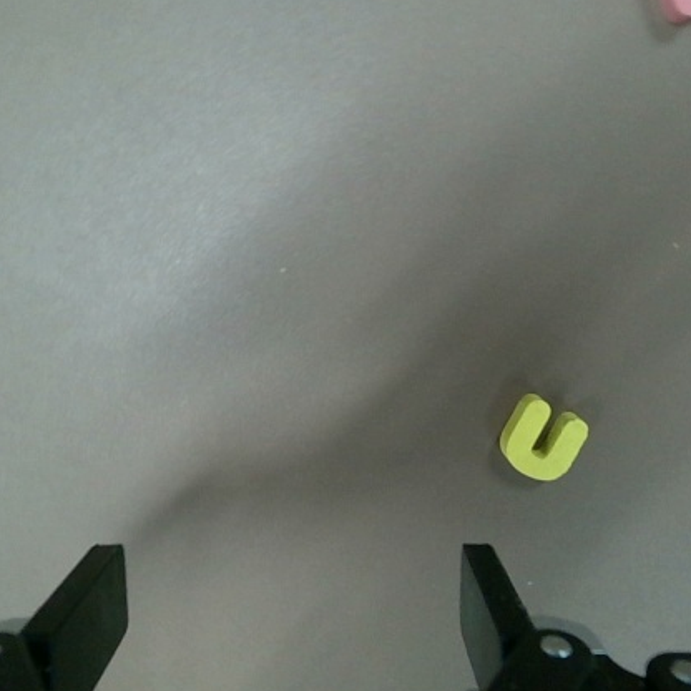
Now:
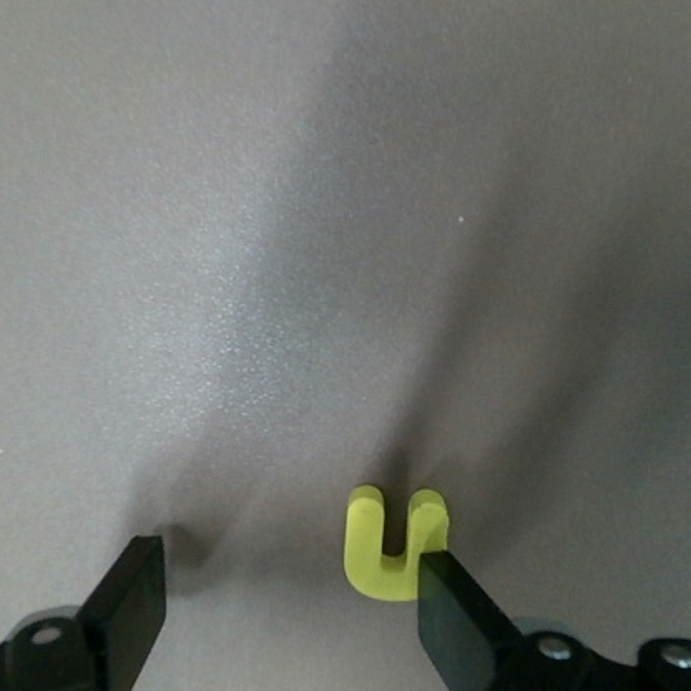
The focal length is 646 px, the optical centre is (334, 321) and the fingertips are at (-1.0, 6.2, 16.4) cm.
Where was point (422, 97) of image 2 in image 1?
out of view
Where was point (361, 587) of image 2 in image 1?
[513, 459]
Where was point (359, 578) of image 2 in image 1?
[514, 453]
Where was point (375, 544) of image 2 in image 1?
[534, 434]
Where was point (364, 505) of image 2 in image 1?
[538, 405]
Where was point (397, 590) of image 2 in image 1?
[535, 470]
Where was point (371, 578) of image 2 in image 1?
[522, 456]
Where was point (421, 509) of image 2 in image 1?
[575, 422]
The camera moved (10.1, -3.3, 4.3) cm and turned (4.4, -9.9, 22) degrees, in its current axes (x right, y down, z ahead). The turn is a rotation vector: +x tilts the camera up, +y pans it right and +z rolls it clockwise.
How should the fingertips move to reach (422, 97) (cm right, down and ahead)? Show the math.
Same point in image 1: out of view, so can't triangulate
Depth ≈ 14.6 cm
Right of the camera = (x - centre x) · depth / focal length = (422 - 334) · 14.6 / 646 = 2.0 cm
Down from the camera = (y - centre y) · depth / focal length = (97 - 321) · 14.6 / 646 = -5.1 cm
From the fingertips = (right, down, depth) - fingertips = (2.0, -5.1, 14.6) - (-1.0, 6.2, 16.4) = (3.0, -11.3, -1.8) cm
Is that point where the fingertips would close? no
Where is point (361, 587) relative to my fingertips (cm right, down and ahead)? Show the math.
Same point in image 1: (513, 459)
Lens distortion: small
Corrected for the turn = (513, 459) rotated by (-4.4, 9.9, -22) degrees = (695, 416)
Shift in x = 695 - 361 = 334 px
Pixels from centre = 695 - 334 = 361 px
Depth = (focal length · move right - pixels from centre · move ahead) / shift = (646 · 10.1 - 361 · 4.3) / 334 = (6524.6 - 1552.3) / 334 = 4972.3 / 334 = 14.9 cm
Right of the camera = (x - centre x) · depth / focal length = (361 - 334) · 14.9 / 646 = 0.6 cm
Down from the camera = (y - centre y) · depth / focal length = (587 - 321) · 14.9 / 646 = 6.1 cm
From the fingertips = (right, down, depth) - fingertips = (0.6, 6.1, 14.9) - (-1.0, 6.2, 16.4) = (1.6, -0.1, -1.5) cm
Is that point where the fingertips would close? yes
